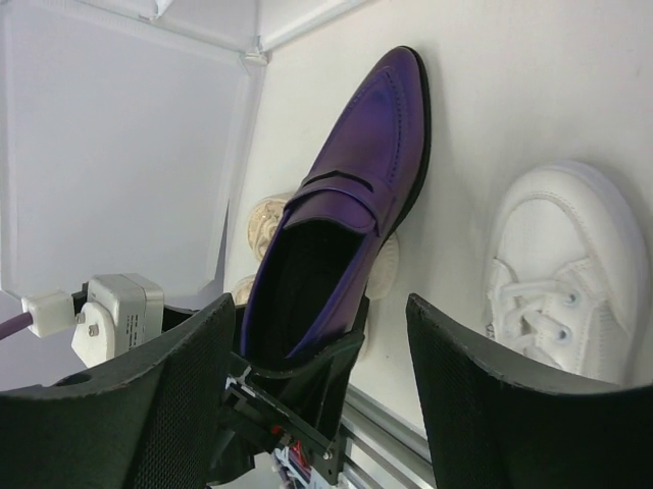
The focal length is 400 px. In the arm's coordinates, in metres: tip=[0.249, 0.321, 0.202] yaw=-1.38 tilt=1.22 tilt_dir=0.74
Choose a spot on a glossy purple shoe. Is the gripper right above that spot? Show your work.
Glossy purple shoe: at (361, 187)
Going straight down, the gripper lands at: (512, 289)
Offset right in the picture ~ -0.090 m
Offset up in the picture ~ 0.070 m
Picture right, in the arm's axes = (cos(yaw), sin(yaw)) = (cos(-1.38), sin(-1.38)) = (0.190, -0.982)
Picture up, in the arm's axes = (-sin(yaw), cos(yaw)) = (0.982, 0.190)
Move = offset right * picture right + offset up * picture up = -0.090 * (0.190, -0.982) + 0.070 * (0.982, 0.190) = (0.052, 0.102) m
Target = tip + move = (0.249, 0.321) + (0.052, 0.102) = (0.301, 0.423) m
Distance to move = sqrt(0.052**2 + 0.102**2) = 0.114 m
Lined up (within 0.02 m)? 0.114 >= 0.02, so no
